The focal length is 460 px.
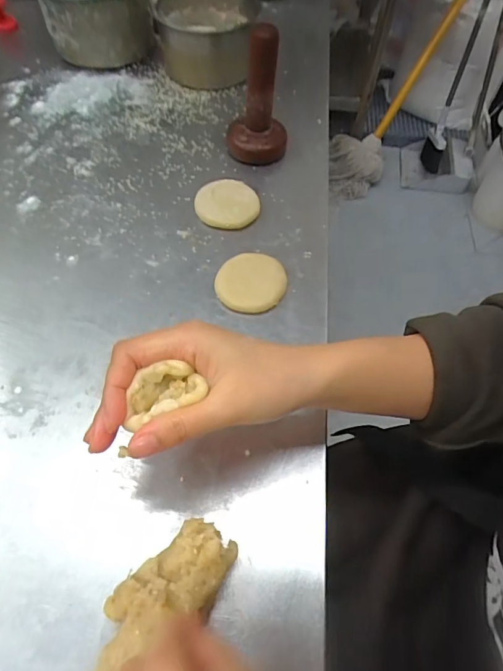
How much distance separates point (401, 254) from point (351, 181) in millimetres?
337

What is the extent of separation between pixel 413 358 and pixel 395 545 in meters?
0.180

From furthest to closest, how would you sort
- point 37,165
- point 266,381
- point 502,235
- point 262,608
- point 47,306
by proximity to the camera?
point 502,235 → point 37,165 → point 47,306 → point 262,608 → point 266,381

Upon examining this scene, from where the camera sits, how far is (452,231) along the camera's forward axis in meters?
1.641

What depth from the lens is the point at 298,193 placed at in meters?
0.495

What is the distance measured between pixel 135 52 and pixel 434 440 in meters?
0.605

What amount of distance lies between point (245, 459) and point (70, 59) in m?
0.576

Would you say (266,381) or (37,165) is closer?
(266,381)

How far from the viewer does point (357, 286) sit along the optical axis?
4.934 ft

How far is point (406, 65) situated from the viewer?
215.1cm

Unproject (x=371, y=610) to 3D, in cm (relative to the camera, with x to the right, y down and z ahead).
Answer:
(9.6, 22.1, 36.9)

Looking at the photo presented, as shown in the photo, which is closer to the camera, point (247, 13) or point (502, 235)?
point (247, 13)

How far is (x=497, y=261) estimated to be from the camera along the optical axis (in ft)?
5.165

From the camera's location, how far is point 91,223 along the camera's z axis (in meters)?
0.457

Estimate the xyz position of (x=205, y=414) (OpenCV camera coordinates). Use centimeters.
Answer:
(-2.5, 4.2, 24.4)

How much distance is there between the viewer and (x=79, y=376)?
1.220 feet

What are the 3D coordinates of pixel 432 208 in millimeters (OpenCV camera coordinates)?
(659, -461, 1666)

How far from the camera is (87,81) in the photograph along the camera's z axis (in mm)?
591

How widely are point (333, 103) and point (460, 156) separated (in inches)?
19.79

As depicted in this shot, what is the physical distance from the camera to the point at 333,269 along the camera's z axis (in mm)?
1469

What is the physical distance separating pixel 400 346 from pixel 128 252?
10.59 inches

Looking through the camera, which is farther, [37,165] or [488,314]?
[37,165]

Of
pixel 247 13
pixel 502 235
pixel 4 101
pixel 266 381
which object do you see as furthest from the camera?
pixel 502 235
